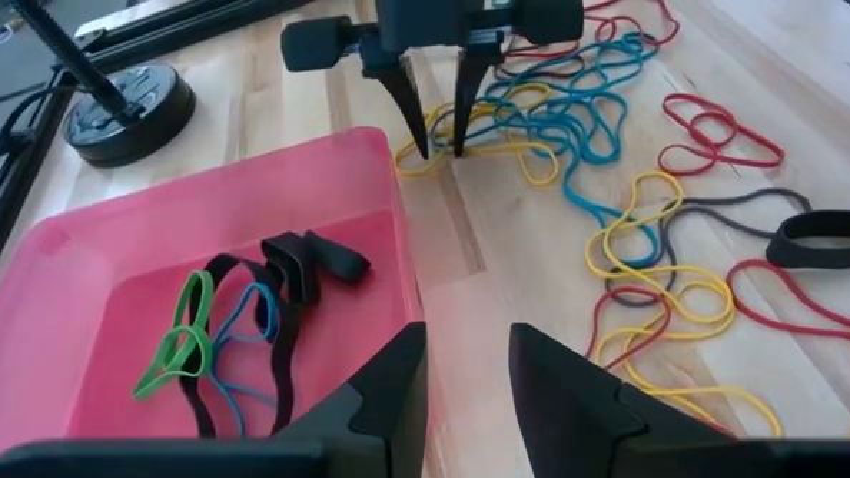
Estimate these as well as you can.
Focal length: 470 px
Operator: The bright pink translucent bin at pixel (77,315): nearer than 40 centimetres to the end effector's fingertips? (yes/no)
Robot: yes
